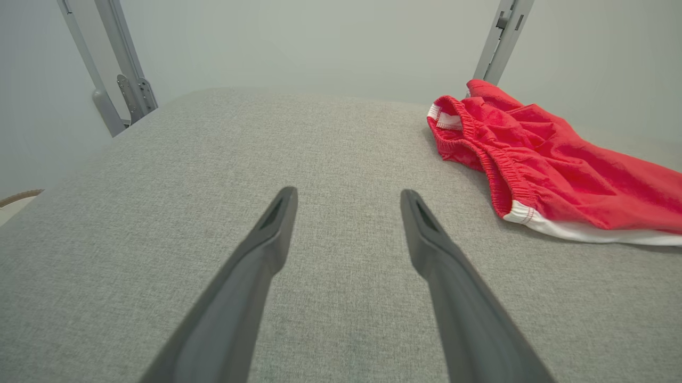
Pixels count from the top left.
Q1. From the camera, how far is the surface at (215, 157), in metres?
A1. 0.270 meters

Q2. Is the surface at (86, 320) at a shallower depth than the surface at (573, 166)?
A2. yep

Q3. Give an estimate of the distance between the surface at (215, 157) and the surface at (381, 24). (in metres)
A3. 0.551 meters

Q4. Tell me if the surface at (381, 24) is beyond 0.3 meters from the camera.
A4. yep

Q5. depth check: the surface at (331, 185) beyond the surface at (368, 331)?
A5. yep

